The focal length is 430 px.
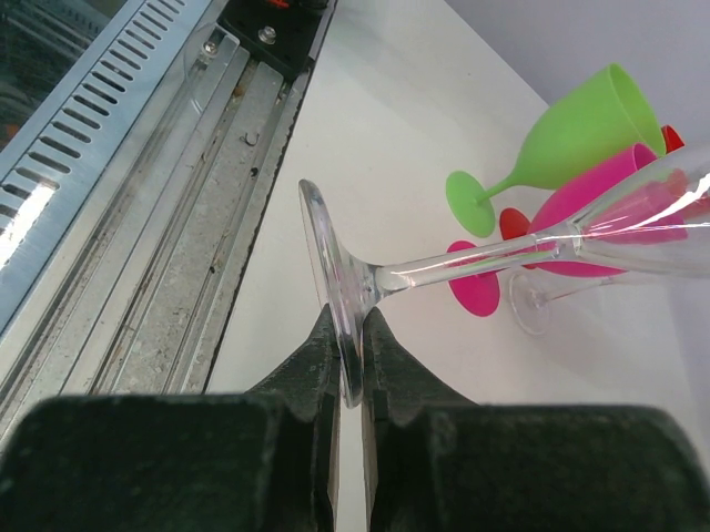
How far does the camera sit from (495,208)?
0.48 m

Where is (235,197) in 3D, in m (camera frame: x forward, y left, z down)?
(0.278, 0.079, -0.044)

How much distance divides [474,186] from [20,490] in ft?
1.54

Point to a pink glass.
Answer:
(605,194)

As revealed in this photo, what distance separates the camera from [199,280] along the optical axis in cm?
24.3

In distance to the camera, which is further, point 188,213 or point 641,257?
point 188,213

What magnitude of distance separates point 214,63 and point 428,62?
0.947ft

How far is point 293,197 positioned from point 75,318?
155 millimetres

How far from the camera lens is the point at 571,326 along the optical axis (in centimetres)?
48.8

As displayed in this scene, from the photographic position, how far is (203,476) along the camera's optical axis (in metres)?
0.03

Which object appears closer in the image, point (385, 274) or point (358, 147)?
point (385, 274)

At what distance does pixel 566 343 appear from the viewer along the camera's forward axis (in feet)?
1.54

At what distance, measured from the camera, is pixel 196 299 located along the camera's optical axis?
0.782ft

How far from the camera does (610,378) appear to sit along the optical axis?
50.3 centimetres

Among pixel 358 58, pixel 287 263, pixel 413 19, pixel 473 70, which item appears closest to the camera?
pixel 287 263

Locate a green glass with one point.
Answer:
(566, 139)

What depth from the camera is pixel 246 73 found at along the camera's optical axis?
1.060 feet

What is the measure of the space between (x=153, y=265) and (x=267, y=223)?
0.261 ft

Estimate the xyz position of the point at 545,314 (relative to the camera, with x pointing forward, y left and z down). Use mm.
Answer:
(463, -200, 52)
